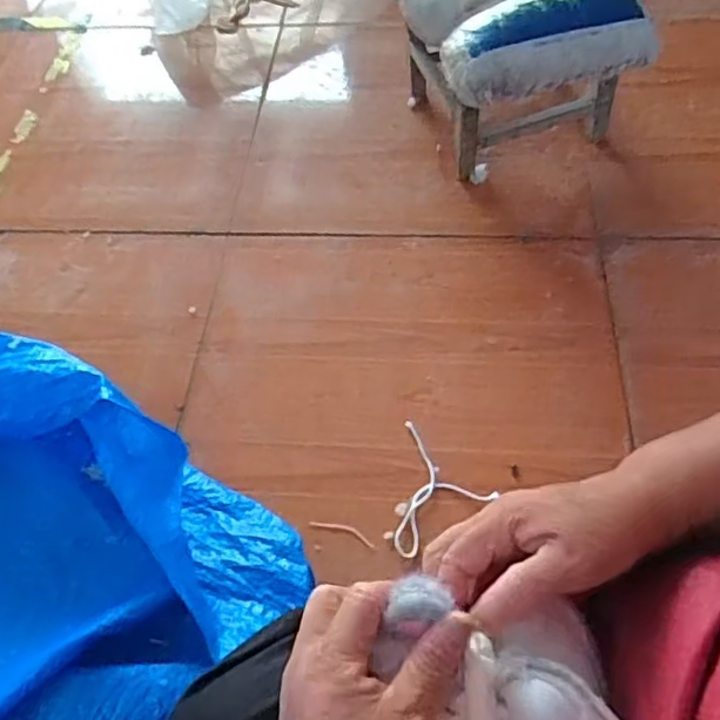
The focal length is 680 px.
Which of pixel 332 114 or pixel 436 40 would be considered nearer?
pixel 436 40

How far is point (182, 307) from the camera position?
1.037m

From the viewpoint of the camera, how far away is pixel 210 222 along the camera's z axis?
3.664 ft

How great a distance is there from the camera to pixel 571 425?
893mm

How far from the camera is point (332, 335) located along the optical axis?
998 millimetres

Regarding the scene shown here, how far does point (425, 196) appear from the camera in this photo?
1.120m

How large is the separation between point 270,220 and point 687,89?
0.788m

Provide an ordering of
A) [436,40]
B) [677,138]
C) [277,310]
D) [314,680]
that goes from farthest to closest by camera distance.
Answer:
1. [677,138]
2. [277,310]
3. [436,40]
4. [314,680]

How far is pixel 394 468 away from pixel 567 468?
0.708 ft

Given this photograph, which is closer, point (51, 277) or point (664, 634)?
point (664, 634)

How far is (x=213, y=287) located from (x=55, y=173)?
0.428 metres

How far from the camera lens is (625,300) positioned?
99.1cm

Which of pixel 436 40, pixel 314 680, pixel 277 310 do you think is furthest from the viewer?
pixel 277 310

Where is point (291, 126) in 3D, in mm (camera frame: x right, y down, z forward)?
(-124, -426, 1209)

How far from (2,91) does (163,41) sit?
1.092 feet

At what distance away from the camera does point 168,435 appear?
79.3 centimetres

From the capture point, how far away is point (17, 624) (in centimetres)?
81.7

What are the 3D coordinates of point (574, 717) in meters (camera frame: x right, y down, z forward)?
(0.101, 0.167, 0.340)

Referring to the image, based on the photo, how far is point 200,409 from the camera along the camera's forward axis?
94.9cm

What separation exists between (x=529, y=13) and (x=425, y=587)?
0.736 m

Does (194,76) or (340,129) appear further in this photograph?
(194,76)

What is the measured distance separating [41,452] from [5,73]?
0.859m

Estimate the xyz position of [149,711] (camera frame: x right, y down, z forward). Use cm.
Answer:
(-21.3, 35.3, 73.6)
